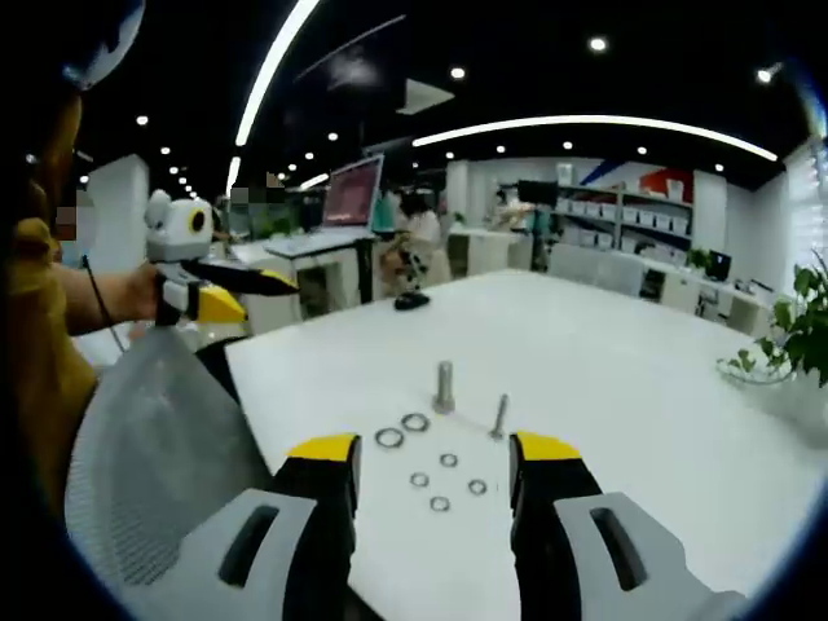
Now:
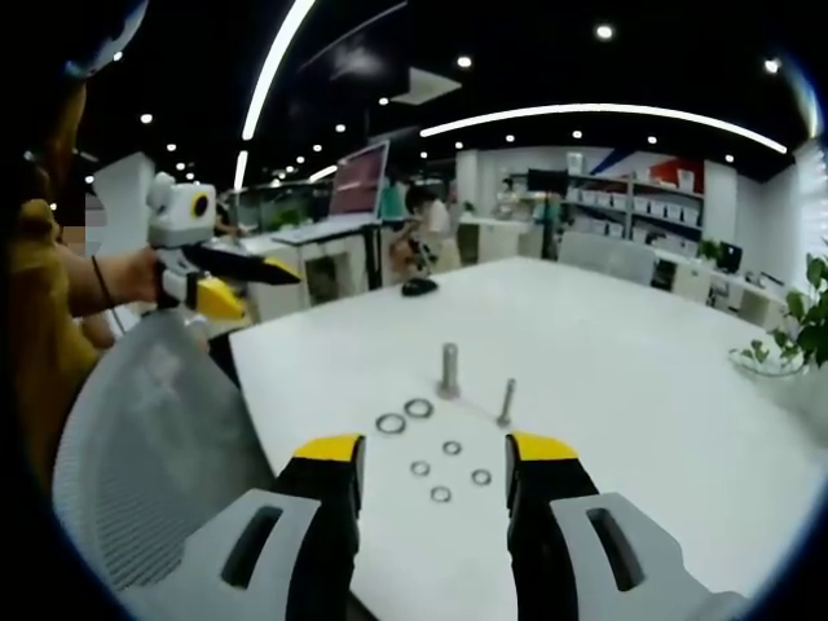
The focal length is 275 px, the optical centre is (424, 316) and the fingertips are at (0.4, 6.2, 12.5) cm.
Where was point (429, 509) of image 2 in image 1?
[428, 517]
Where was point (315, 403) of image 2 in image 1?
[312, 416]
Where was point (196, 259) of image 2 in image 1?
[195, 271]
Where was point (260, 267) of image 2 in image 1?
[257, 279]
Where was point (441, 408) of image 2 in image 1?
[437, 422]
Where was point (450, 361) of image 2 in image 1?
[445, 377]
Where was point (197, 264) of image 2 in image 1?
[196, 275]
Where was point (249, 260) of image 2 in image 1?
[246, 273]
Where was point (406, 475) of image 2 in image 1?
[406, 486]
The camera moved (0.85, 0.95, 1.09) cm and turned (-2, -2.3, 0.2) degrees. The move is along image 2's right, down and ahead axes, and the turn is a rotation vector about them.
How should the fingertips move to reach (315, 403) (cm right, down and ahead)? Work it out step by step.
Match in image 1: (312, 416)
Lens distortion: too large to triangulate
Depth ≈ 31.4 cm
Right of the camera ≈ -13.7 cm
Down from the camera ≈ 10.8 cm
From the fingertips = (right, down, depth) - fingertips = (-13.7, 10.8, 31.4) - (0.4, 6.2, 12.5) = (-14.1, 4.6, 18.9) cm
Between the fingers? no
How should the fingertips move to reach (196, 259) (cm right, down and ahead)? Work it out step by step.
Match in image 1: (195, 271)
Lens distortion: too large to triangulate
Depth ≈ 19.9 cm
Right of the camera ≈ -22.6 cm
Down from the camera ≈ -5.7 cm
From the fingertips = (right, down, depth) - fingertips = (-22.6, -5.7, 19.9) - (0.4, 6.2, 12.5) = (-23.0, -11.9, 7.4) cm
Between the fingers? no
